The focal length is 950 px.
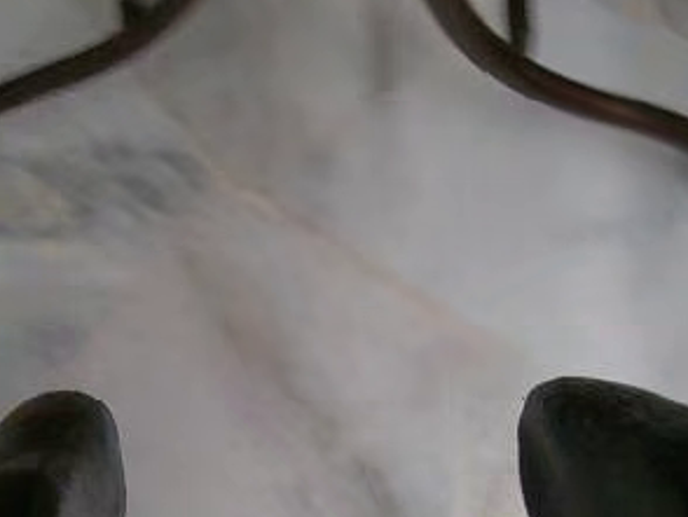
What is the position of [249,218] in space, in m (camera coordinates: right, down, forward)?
(-0.074, -0.030, 0.719)

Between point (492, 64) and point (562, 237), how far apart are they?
0.597ft

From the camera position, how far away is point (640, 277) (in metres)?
0.718

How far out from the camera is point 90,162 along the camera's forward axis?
740 mm

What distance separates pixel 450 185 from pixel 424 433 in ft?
0.638

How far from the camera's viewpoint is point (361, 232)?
2.359 ft

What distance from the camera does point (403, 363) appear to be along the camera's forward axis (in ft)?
2.239

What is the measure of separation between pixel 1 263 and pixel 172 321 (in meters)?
0.145

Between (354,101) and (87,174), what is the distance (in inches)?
8.62

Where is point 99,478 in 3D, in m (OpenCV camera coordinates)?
(-0.023, 0.021, 0.086)

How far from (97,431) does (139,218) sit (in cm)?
64.3

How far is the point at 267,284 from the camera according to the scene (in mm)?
700

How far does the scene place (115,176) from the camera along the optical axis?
732 millimetres

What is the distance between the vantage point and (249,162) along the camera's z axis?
2.423 ft

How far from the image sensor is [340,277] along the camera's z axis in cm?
70.5

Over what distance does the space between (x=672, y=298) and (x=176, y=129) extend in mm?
395

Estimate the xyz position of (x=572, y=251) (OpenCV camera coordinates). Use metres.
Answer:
(0.166, -0.004, 0.723)

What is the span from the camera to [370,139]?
75.0cm
